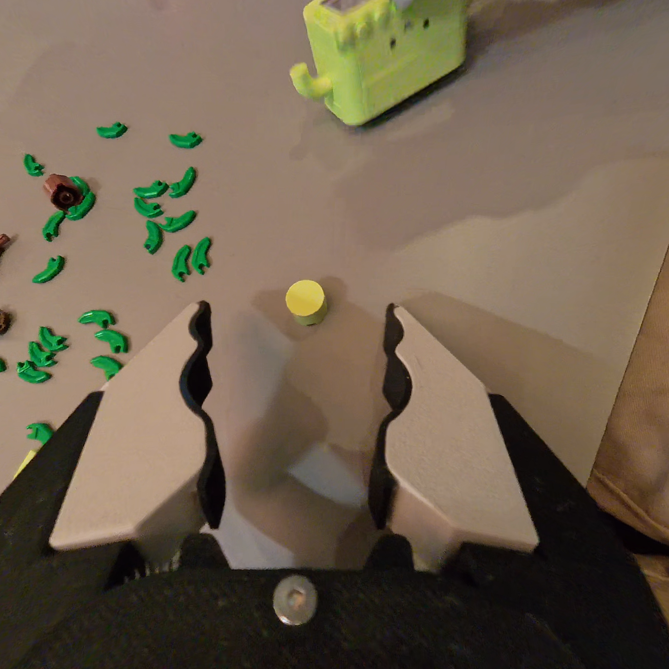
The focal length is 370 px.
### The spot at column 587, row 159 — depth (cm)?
About 17.2 cm from the camera.

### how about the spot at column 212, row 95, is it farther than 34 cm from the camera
No

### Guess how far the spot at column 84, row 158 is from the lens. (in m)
Estimated at 0.209 m.

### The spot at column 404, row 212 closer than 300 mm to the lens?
Yes

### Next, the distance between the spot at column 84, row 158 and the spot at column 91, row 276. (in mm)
It's about 80 mm.

